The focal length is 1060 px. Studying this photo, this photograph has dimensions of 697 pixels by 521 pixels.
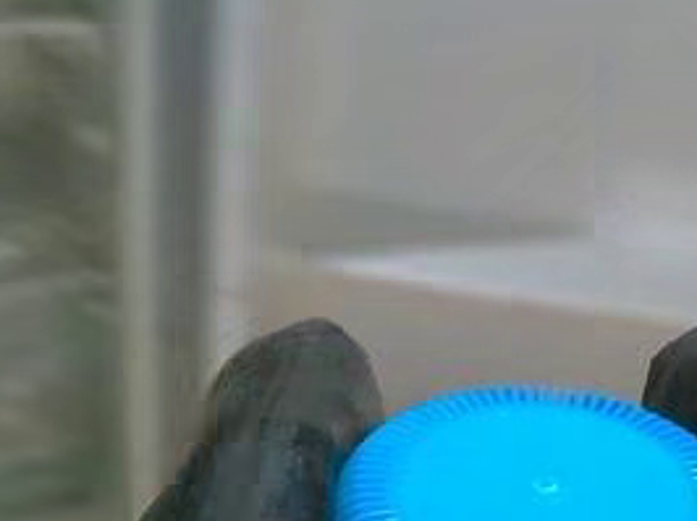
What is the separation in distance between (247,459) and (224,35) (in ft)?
1.273

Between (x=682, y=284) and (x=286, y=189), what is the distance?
0.202 m

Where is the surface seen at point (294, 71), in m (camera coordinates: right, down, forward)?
(-0.025, -0.089, 0.512)

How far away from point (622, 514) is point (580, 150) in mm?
471

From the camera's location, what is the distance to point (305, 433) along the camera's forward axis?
77 mm

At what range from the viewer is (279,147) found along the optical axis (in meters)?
0.534

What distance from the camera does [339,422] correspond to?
0.081 metres

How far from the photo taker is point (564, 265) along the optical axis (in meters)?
0.508

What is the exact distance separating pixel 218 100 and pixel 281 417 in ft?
1.279

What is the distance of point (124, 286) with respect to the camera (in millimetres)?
597

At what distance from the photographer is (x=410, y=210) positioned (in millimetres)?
531

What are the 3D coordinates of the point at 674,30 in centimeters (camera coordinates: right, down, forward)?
(15.3, -10.8, 49.1)

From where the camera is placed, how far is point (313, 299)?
0.527 metres

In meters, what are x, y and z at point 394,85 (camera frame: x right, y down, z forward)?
(0.022, -0.083, 0.511)

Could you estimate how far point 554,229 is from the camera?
53.1cm

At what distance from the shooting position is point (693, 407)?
87 millimetres
